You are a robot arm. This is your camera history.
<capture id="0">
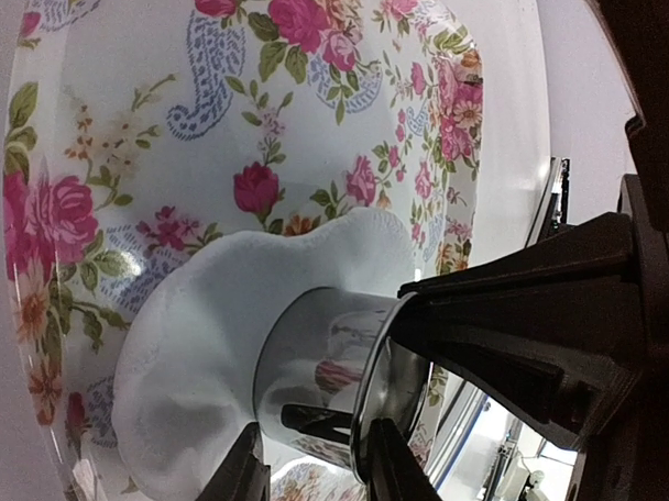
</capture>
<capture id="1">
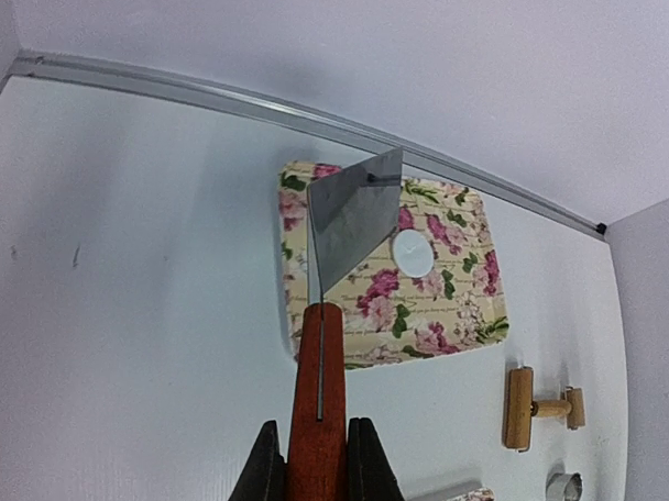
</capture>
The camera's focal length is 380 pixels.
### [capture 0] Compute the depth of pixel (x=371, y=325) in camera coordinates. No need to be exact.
101 mm.

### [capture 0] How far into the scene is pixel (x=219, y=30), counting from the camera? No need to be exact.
82 mm.

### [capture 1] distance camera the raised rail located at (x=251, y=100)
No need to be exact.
402 mm.

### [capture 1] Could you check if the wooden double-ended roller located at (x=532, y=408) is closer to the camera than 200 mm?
No.

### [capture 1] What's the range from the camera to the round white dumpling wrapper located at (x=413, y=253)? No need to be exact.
419 mm.

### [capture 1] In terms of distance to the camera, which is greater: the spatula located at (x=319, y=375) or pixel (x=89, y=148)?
Pixel (x=89, y=148).

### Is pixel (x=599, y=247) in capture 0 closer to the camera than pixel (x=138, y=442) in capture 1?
Yes.

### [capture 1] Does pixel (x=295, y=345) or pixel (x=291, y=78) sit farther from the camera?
Pixel (x=291, y=78).

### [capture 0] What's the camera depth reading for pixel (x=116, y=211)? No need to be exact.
72 mm.

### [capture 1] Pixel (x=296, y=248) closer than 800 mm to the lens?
Yes.

